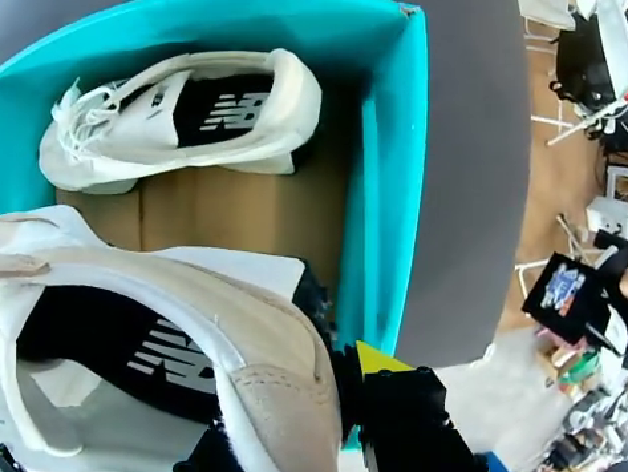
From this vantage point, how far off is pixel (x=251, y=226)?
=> 26 centimetres
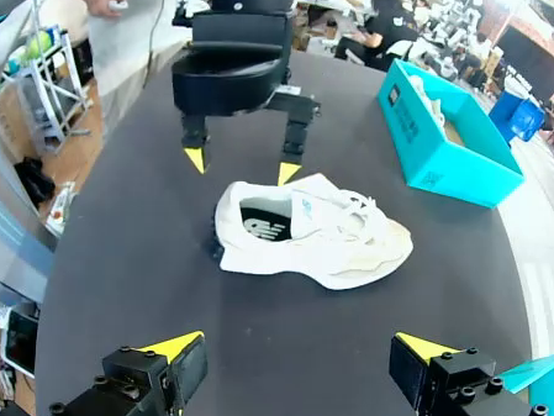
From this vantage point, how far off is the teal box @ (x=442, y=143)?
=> 39 centimetres
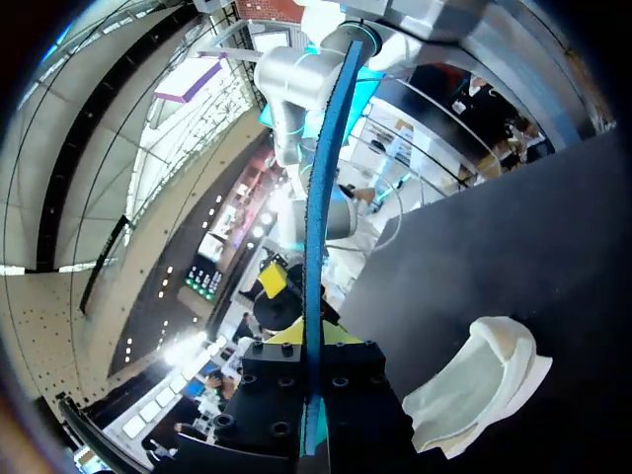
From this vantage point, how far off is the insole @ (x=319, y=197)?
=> 8 centimetres
